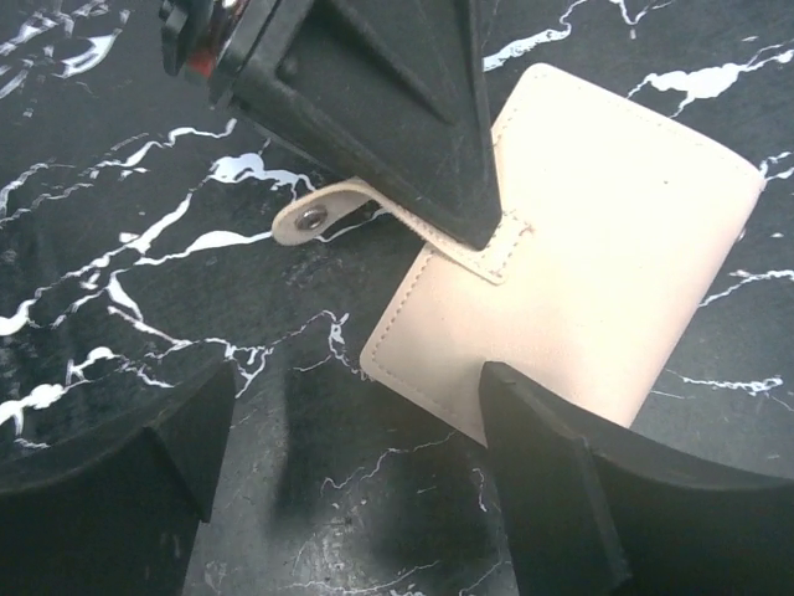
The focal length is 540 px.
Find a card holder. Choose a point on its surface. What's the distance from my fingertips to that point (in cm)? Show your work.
Where the fingertips would meet: at (334, 367), depth: about 14.9 cm
Card holder: at (568, 303), depth: about 15.1 cm
Forward = object depth - fingertip depth = 15.1 - 14.9 = 0.2 cm
Right of the fingertips: about 6.6 cm
Down from the fingertips: about -1.8 cm
Straight-line distance = sqrt(forward^2 + right^2 + down^2) = sqrt(0.2^2 + 6.6^2 + (-1.8)^2) = 6.8 cm
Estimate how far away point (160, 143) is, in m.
0.208
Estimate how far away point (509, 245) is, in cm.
15.7
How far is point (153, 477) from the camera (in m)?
0.092
